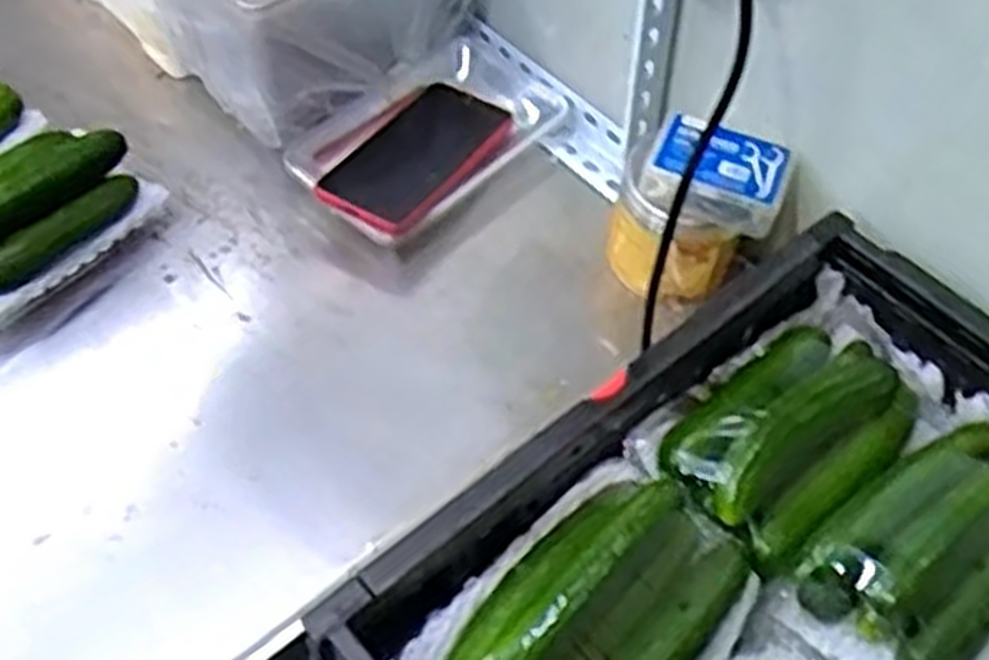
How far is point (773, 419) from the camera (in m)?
0.57
